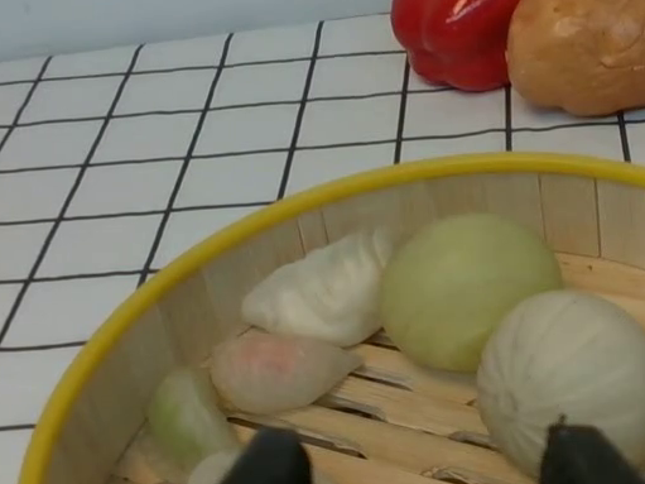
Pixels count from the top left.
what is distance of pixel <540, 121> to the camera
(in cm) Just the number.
47
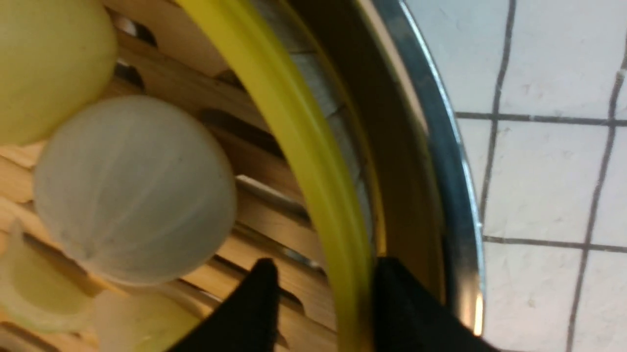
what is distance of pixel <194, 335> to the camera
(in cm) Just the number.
8
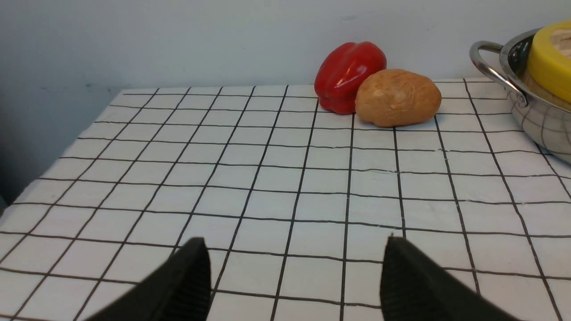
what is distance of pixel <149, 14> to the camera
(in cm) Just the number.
54
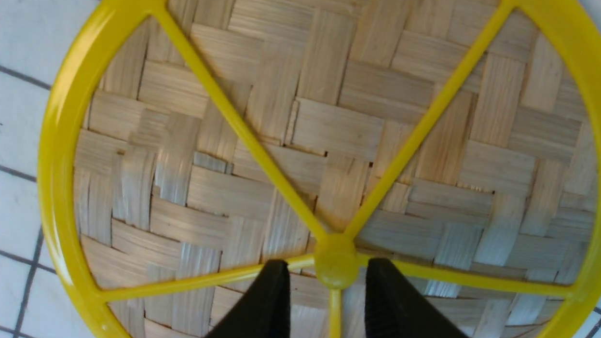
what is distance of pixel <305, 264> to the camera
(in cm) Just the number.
15
